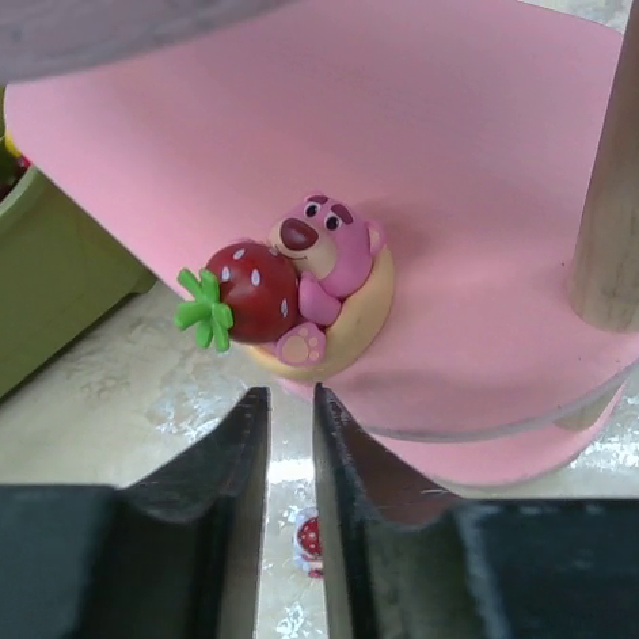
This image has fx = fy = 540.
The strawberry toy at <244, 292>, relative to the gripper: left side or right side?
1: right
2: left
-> 2
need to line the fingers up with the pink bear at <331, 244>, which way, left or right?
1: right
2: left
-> 1
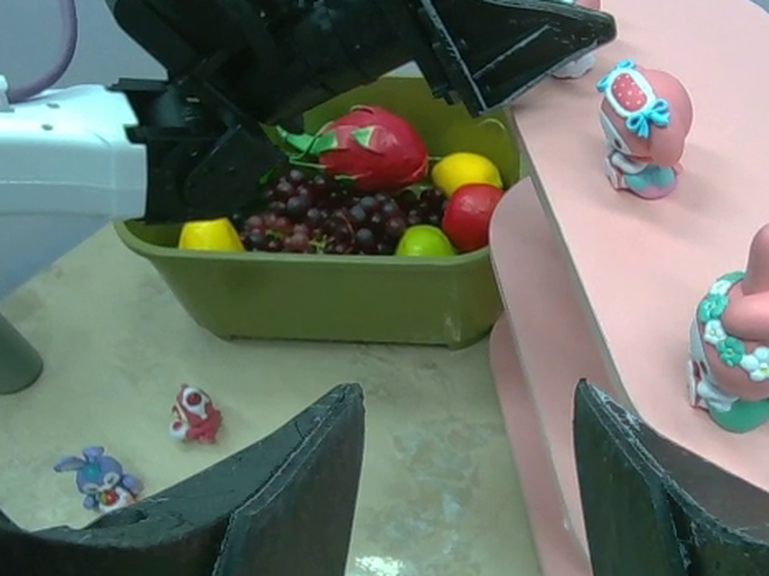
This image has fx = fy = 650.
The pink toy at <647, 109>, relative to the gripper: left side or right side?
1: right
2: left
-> 1
